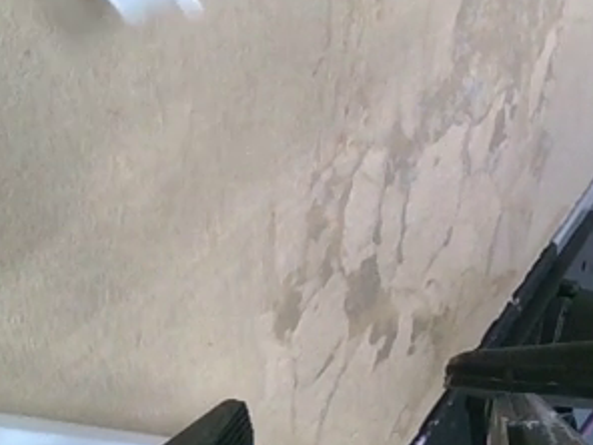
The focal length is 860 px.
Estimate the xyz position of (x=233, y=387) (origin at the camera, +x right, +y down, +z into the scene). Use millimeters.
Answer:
(-17, 47, 246)

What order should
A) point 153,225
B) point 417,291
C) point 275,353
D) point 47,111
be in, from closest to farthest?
point 47,111 < point 153,225 < point 275,353 < point 417,291

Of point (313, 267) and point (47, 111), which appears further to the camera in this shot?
point (313, 267)

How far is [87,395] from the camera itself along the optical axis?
0.200 meters

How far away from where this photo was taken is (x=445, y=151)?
34.3 cm

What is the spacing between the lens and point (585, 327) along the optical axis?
1.448ft

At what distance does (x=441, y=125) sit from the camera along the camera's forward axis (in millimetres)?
336

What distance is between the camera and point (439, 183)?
34.2 centimetres

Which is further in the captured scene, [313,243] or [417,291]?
[417,291]

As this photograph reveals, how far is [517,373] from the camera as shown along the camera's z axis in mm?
158

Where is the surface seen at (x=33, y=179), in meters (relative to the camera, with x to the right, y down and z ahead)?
(-0.051, -0.008, 0.181)

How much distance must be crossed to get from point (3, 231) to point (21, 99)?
26 millimetres

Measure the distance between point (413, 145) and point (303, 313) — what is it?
0.280ft

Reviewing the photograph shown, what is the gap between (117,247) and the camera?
0.202 meters

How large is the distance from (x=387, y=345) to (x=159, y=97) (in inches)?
6.03

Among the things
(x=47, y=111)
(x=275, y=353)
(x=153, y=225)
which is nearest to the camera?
(x=47, y=111)

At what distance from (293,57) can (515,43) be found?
0.180 m

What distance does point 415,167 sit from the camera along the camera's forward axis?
1.054ft

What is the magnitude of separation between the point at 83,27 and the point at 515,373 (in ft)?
0.367

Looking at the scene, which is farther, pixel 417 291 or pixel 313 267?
pixel 417 291

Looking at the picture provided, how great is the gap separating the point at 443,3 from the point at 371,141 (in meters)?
0.069

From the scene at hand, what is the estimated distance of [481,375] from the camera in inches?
6.38

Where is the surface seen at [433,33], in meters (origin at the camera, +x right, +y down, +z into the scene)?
(0.052, -0.070, 0.318)
